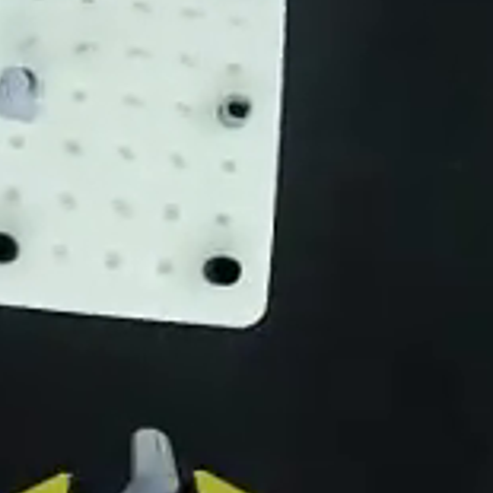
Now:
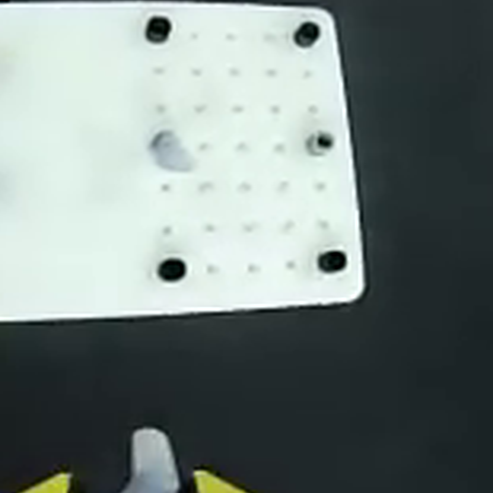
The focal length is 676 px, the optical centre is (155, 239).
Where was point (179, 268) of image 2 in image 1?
[9, 247]
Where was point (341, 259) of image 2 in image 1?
[235, 269]
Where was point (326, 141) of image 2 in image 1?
[242, 109]
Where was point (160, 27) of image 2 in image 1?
out of view
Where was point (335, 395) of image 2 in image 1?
[202, 445]
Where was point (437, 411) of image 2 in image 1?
[341, 487]
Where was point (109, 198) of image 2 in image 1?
out of view
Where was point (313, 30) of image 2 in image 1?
out of view
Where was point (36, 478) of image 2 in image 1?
out of view
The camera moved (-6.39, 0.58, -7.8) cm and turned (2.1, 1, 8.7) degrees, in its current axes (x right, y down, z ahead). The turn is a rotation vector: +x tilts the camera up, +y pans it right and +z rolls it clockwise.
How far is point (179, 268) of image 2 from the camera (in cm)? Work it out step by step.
Same point in image 1: (9, 247)
Lens distortion: small
Without the rotation = (9, 247) rotated by (-2.1, -1, -8.7) degrees = (1, 295)
Shift in x = 1 - 179 = -178 px
Pixels from centre = 1 - 155 = -154 px
Depth = (focal length * move right - pixels from centre * move ahead) / shift = (676 * (-6.39) - (-154) * (-7.8)) / (-178) = (-4319.64 - 1201.2) / (-178) = -5520.84 / (-178) = 31.0 cm
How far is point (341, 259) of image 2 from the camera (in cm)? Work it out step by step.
Same point in image 1: (235, 269)
Lens distortion: too large to triangulate
Depth ≈ 32.0 cm
